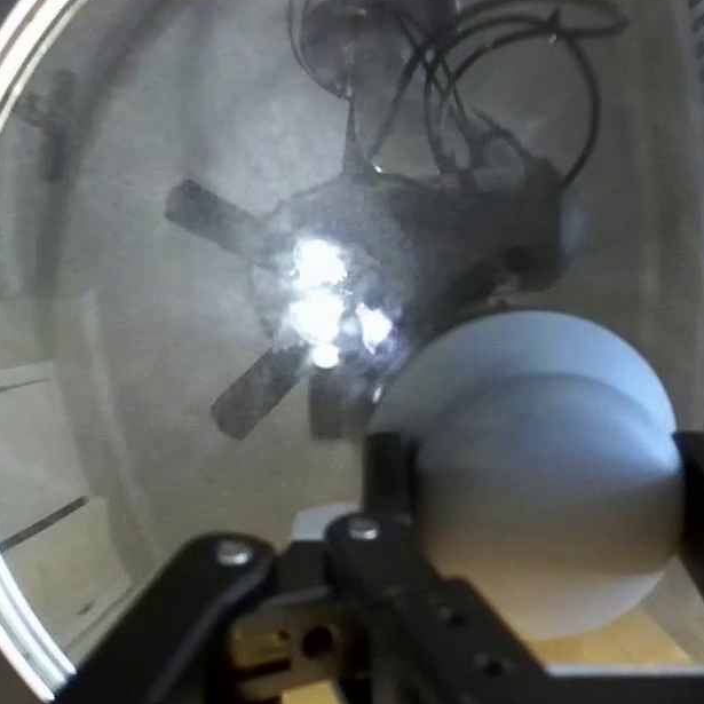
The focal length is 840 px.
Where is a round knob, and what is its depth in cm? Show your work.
Position in the image: (555, 508)
Edges: (479, 319), (610, 621)
Size in the image = sqrt((610 - 479)**2 + (621 - 319)**2) = 329 px
Actual size ~ 6.2 cm
Depth = focal length * actual size / size in the image = 840 * 6.2 / 329 = 15.8 cm
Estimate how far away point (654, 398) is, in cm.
15.6
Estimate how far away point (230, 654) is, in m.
0.106
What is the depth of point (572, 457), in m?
0.146
